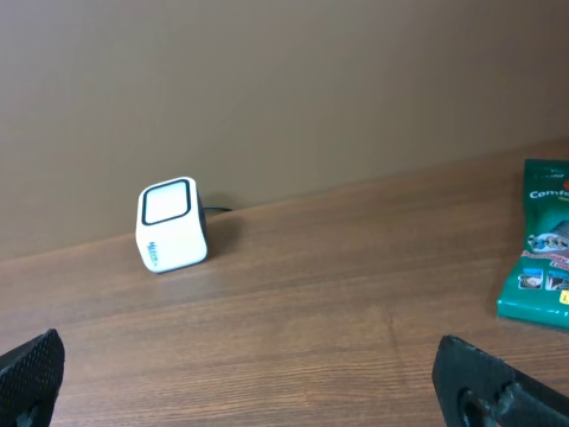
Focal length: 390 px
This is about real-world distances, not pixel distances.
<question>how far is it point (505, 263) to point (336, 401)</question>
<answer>220 mm.</answer>
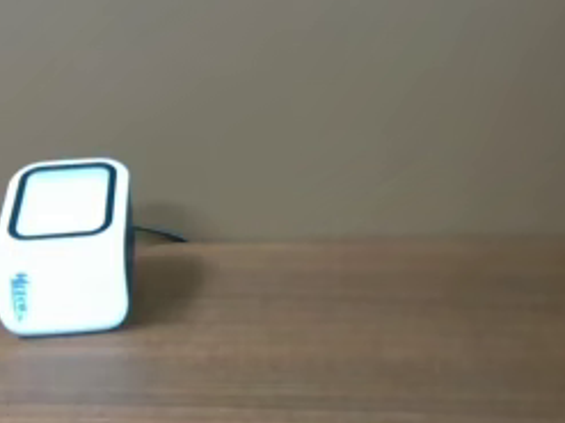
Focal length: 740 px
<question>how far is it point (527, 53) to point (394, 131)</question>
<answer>115 mm.</answer>
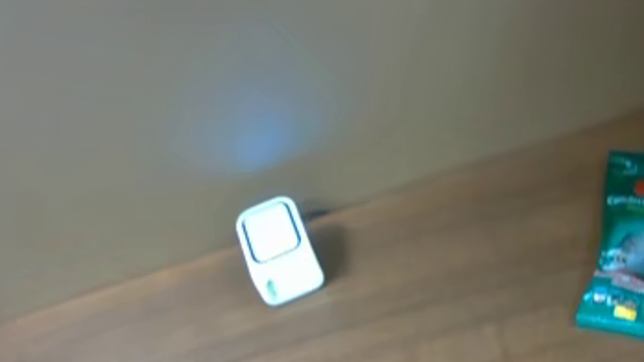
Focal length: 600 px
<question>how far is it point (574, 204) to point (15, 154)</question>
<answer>751 mm.</answer>
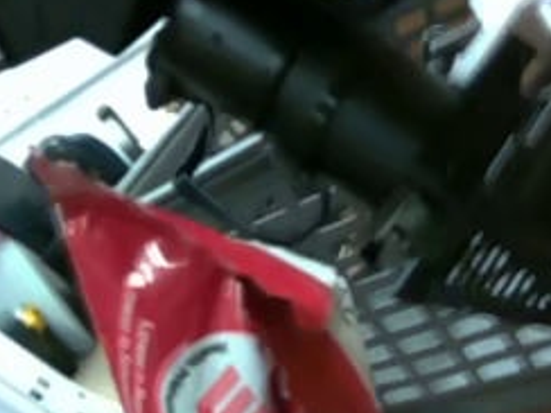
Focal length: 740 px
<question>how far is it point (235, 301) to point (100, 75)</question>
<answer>2665 mm.</answer>
